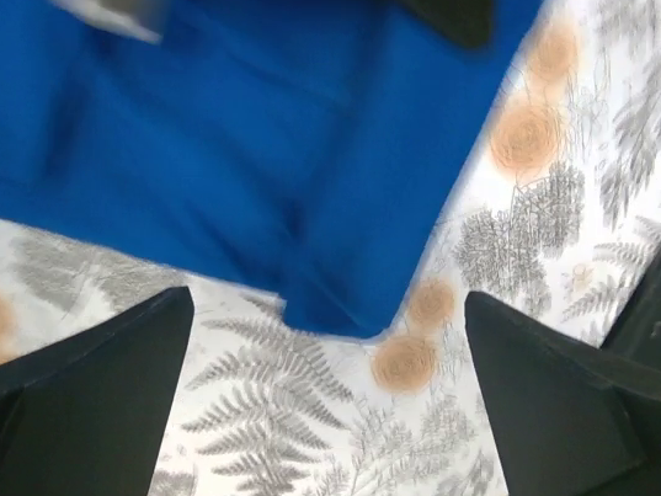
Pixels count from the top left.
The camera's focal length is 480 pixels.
Estimate the camera's range to the surface at (x=501, y=245). (in cm) Tell me briefly.
27.8 cm.
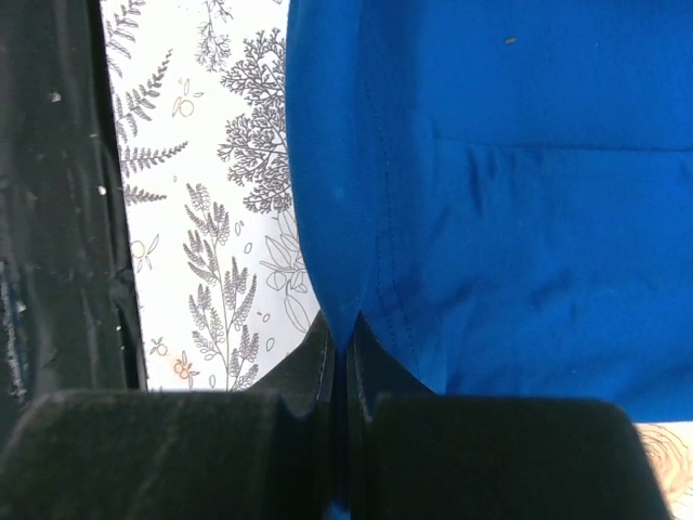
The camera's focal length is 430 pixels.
Estimate the camera's range to the surface at (x=601, y=220). (in cm) Tell me briefly.
17.4 cm.
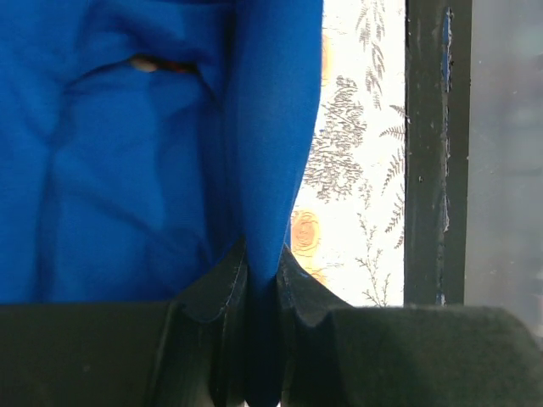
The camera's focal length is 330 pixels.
Estimate the camera's range to the surface at (x=21, y=107). (in cm) Tell me briefly.
10.0 cm.
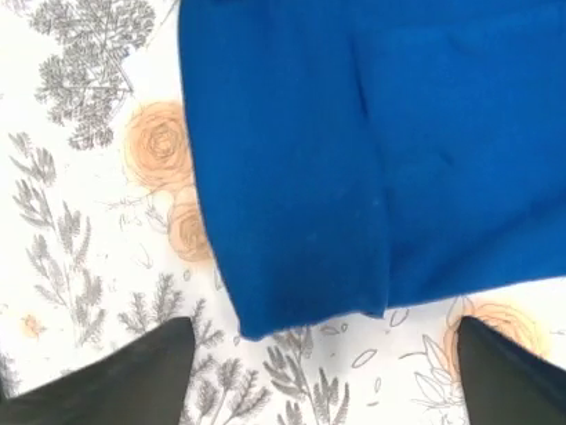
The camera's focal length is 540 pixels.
Estimate the camera's range to the surface at (x=265, y=91). (in cm) Tell me briefly.
22.1 cm.
